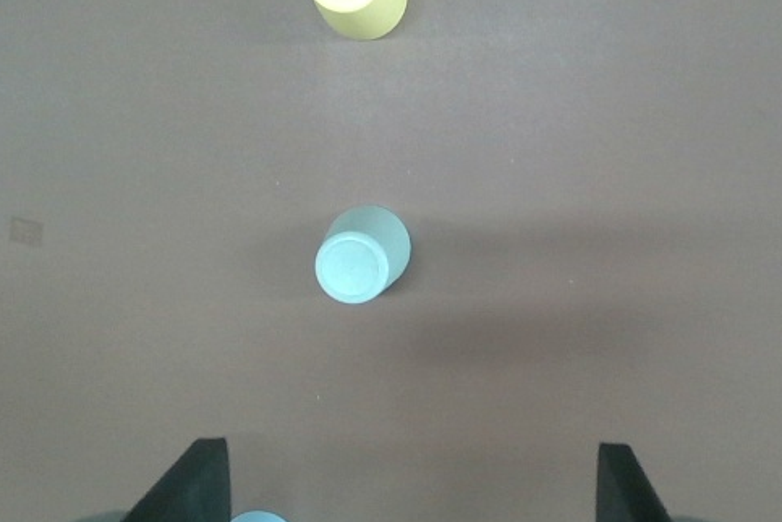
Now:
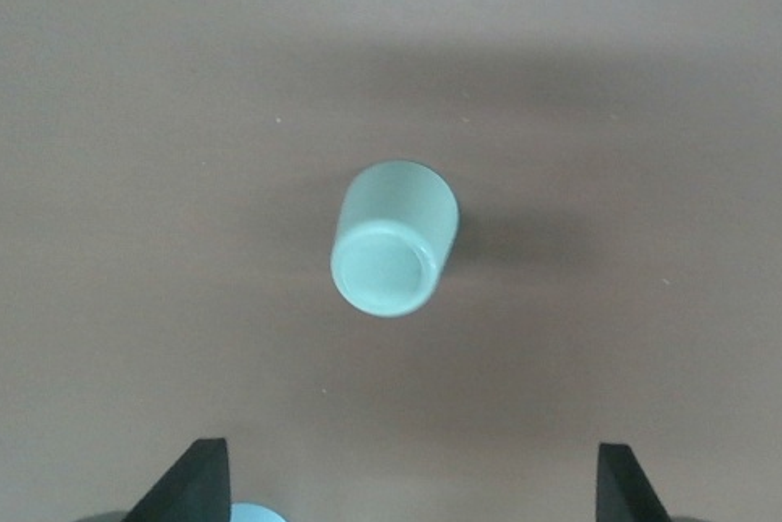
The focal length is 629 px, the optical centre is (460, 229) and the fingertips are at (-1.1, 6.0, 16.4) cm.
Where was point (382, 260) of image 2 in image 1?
[349, 258]
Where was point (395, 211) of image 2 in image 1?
[359, 227]
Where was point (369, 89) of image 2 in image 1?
[342, 158]
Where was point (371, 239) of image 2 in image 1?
[342, 244]
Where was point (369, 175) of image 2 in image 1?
[344, 214]
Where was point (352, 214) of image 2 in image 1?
[330, 235]
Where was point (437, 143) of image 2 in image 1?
[391, 190]
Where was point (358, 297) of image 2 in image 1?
[333, 287]
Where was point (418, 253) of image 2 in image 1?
[375, 253]
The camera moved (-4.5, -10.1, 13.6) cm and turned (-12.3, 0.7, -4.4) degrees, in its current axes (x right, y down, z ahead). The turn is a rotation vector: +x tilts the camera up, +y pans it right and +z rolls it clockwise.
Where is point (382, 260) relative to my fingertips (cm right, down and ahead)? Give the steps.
Same point in image 1: (349, 258)
Lens distortion: small
Without the rotation = (349, 258) rotated by (12.3, -0.7, 4.4) degrees = (343, 113)
Disparity in y = 113 - 260 = -147 px
Pixels from centre = 113 - 229 = -116 px
Depth = (focal length * move down - pixels from centre * move ahead) / disparity = (629 * (-10.1) - (-116) * 13.6) / (-147) = (-6352.9 - (-1577.6)) / (-147) = -4775.3 / (-147) = 32.5 cm
Right of the camera = (x - centre x) * depth / focal length = (382 - 460) * 32.5 / 629 = -4.0 cm
Down from the camera = (y - centre y) * depth / focal length = (260 - 229) * 32.5 / 629 = 1.6 cm
Offset = (right, down, depth) - fingertips = (-4.0, 1.6, 32.5) - (-1.1, 6.0, 16.4) = (-2.9, -4.4, 16.1) cm
If I closed now, would that point be between the fingertips? no
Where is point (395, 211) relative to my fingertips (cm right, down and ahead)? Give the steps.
Same point in image 1: (359, 227)
Lens distortion: small
Without the rotation = (359, 227) rotated by (12.3, -0.7, 4.4) degrees = (354, 81)
Disparity in y = 81 - 211 = -130 px
Pixels from centre = 81 - 229 = -148 px
Depth = (focal length * move down - pixels from centre * move ahead) / disparity = (629 * (-10.1) - (-148) * 13.6) / (-130) = (-6352.9 - (-2012.8)) / (-130) = -4340.1 / (-130) = 33.4 cm
Right of the camera = (x - centre x) * depth / focal length = (395 - 460) * 33.4 / 629 = -3.5 cm
Down from the camera = (y - centre y) * depth / focal length = (211 - 229) * 33.4 / 629 = -1.0 cm
Offset = (right, down, depth) - fingertips = (-3.5, -1.0, 33.4) - (-1.1, 6.0, 16.4) = (-2.4, -7.0, 17.0) cm
If I closed now, would that point be between the fingertips? no
